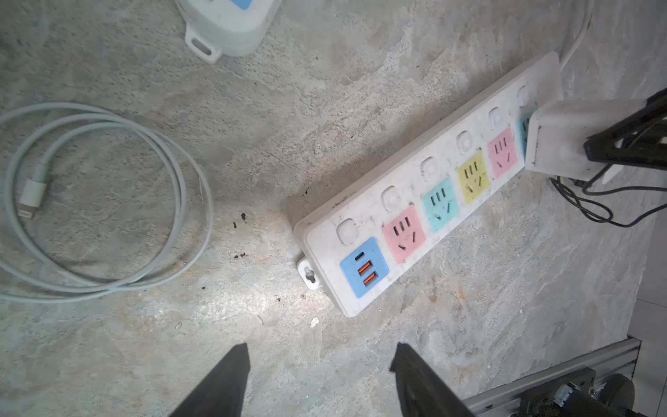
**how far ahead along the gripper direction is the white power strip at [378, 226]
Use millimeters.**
about 88mm

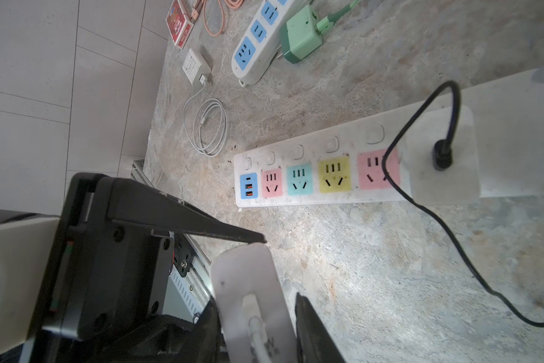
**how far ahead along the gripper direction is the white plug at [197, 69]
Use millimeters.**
about 410mm

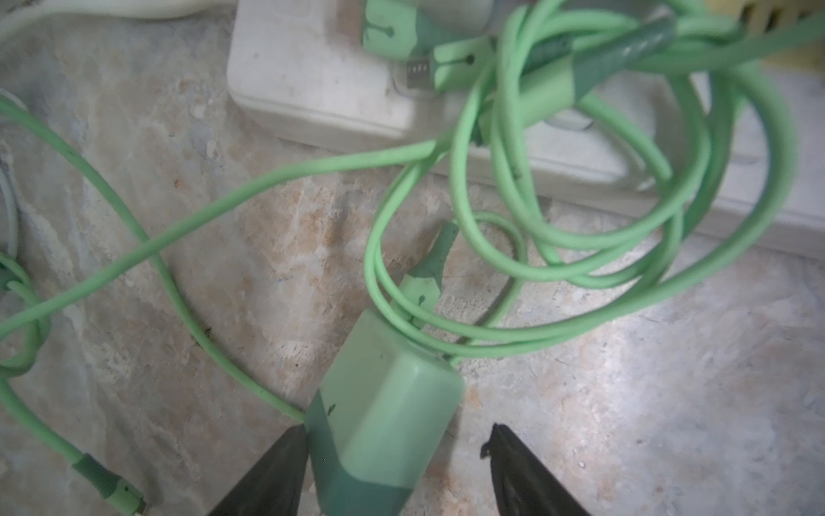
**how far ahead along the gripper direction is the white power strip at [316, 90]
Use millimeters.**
about 36mm

